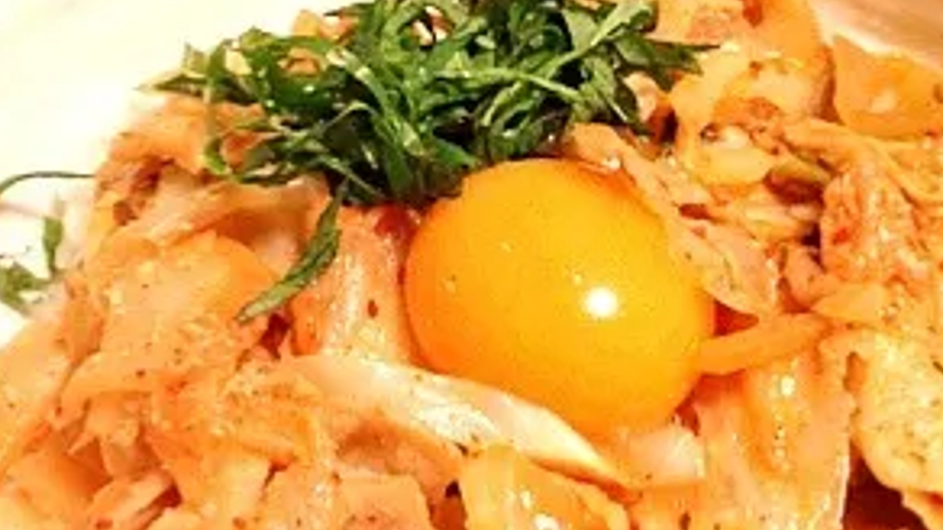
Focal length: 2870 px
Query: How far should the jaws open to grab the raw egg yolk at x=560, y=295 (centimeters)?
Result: The raw egg yolk at x=560, y=295 measures 3.8 centimeters across.
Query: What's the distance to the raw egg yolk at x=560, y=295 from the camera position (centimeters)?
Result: From the lens, the raw egg yolk at x=560, y=295 is about 34.2 centimeters away.
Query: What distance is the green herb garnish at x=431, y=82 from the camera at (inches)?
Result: In camera coordinates, the green herb garnish at x=431, y=82 has a depth of 14.1 inches.
